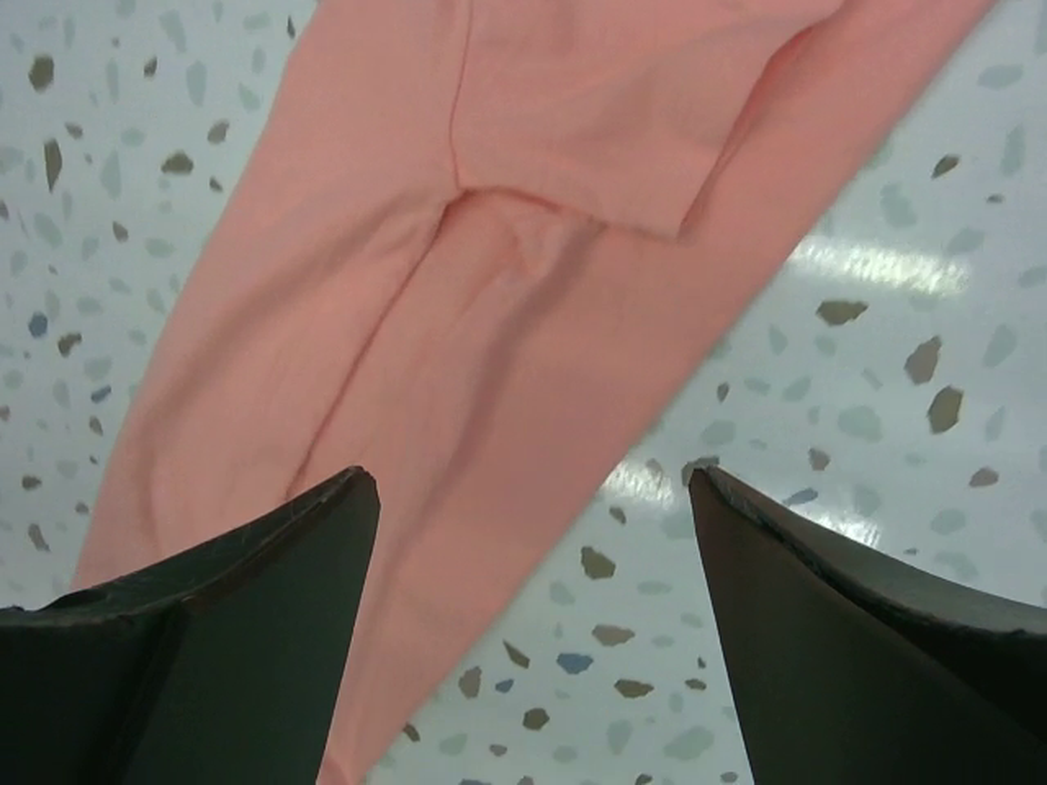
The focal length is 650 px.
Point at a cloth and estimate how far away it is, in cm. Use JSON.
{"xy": [507, 211], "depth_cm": 29.4}
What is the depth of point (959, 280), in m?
0.260
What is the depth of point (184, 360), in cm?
34.7
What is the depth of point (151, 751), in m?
0.067
